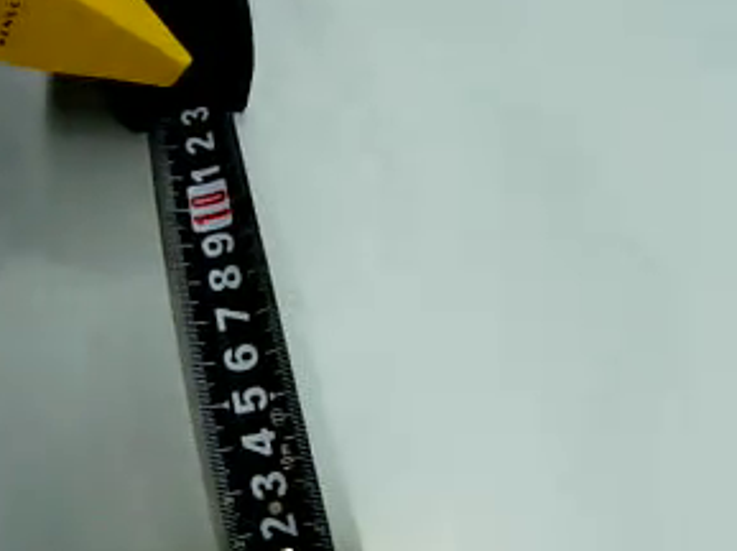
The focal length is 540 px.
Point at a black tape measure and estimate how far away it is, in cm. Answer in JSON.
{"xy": [248, 411], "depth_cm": 11.8}
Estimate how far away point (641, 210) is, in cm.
14.9
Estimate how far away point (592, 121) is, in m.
0.155
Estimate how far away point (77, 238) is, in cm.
14.6
